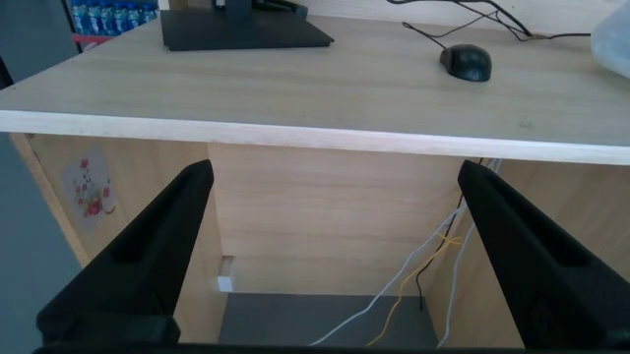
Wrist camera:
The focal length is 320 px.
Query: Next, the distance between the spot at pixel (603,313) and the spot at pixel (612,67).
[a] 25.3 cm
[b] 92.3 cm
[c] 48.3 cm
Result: c
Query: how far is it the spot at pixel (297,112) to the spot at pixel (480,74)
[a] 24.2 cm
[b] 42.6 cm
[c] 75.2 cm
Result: a
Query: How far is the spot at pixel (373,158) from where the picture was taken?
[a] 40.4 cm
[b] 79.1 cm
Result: b
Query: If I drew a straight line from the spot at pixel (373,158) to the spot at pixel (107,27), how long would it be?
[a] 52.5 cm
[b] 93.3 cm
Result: b
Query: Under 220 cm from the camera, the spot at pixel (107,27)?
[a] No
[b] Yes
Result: b
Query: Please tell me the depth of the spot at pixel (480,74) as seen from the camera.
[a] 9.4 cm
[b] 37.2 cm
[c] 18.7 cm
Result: b
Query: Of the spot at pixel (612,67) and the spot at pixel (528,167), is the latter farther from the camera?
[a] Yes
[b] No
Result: a
